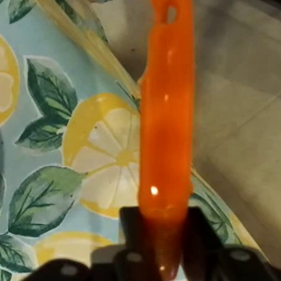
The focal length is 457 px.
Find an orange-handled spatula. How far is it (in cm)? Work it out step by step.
Position in the image: (167, 117)
Edge pixels: (139, 125), (192, 126)
Apparent size = √((192 - 139)² + (126 - 125)²) = 53 px
True size ≈ 1.7 cm
Distance from the camera = focal length × true size / apparent size = 457 × 1.7 / 53 = 14.7 cm
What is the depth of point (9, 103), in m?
0.298
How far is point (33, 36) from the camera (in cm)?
28.9
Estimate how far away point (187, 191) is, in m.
0.154
